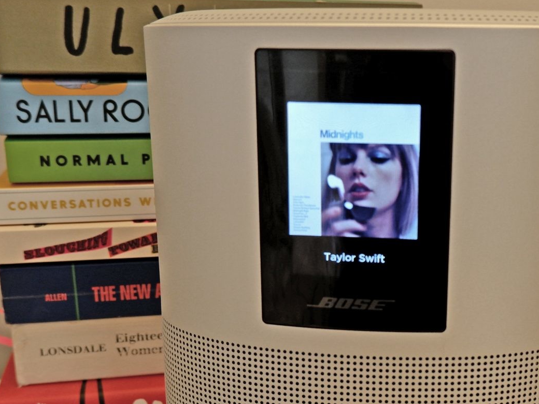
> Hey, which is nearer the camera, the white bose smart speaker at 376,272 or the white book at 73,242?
The white bose smart speaker.
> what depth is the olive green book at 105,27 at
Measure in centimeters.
Approx. 47.7 cm.
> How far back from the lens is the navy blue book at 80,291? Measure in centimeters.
Approx. 49.4 cm.
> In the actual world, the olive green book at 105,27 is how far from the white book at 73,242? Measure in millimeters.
Approx. 99 mm.
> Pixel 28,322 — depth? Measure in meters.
Approx. 0.494 m.
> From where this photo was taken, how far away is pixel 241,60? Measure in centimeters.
Approx. 36.2 cm.
